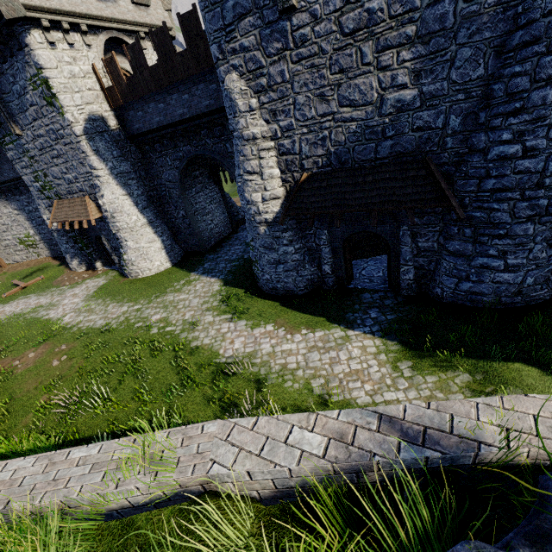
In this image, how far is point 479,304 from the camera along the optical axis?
9.30m

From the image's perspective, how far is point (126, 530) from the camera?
2.32 meters

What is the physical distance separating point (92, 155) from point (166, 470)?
1883 centimetres

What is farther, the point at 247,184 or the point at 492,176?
the point at 247,184

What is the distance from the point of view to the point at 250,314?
12.7 m

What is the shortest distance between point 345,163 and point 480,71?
4162mm

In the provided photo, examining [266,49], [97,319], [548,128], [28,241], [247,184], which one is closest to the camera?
[548,128]

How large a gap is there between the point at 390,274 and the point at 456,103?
6197 mm

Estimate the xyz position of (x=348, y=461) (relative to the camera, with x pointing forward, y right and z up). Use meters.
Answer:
(2.30, 0.60, -1.54)

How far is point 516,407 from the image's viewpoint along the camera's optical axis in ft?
7.73

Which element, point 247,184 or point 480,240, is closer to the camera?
point 480,240

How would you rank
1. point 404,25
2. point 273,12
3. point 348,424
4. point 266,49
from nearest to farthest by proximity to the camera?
point 348,424, point 404,25, point 273,12, point 266,49

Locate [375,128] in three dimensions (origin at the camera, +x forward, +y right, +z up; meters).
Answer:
(8.96, 3.23, 4.80)

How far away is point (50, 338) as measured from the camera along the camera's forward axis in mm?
14984

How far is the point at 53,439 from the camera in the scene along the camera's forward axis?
7887 mm

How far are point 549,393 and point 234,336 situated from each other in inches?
384

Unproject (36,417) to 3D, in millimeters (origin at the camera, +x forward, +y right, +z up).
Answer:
(10234, -8875, -5261)

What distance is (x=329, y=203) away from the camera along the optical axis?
10211mm

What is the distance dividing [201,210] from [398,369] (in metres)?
16.9

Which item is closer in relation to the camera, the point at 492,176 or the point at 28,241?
the point at 492,176

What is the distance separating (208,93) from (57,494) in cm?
1577

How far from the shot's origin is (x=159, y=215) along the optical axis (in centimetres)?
2009

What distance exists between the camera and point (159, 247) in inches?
759
